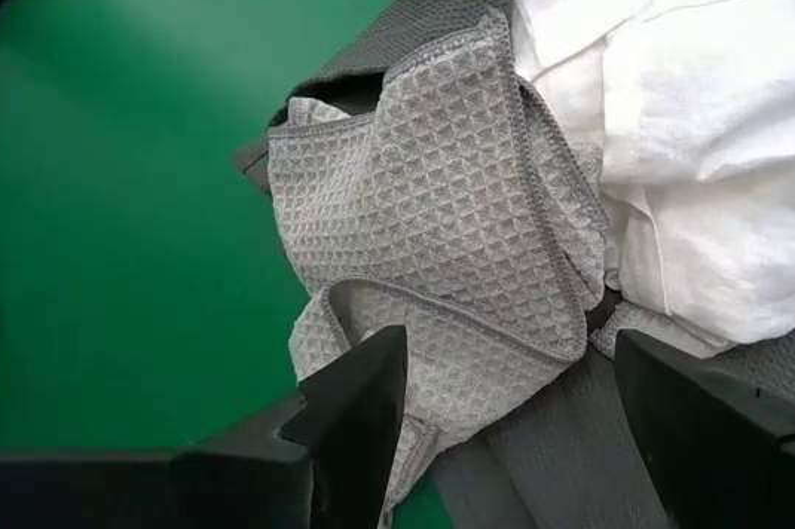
How far into the scene is the light grey waffle towel near x=440, y=217, counting from the camera (metres)?
about 0.183 metres
Is the light grey waffle towel near x=440, y=217 rightward of where the gripper currently is? Yes or no?
no
Vertical offset of the light grey waffle towel near x=440, y=217 w.r.t. gripper axis, gripper frame. Report lengths in metres.
up by 0.008 metres
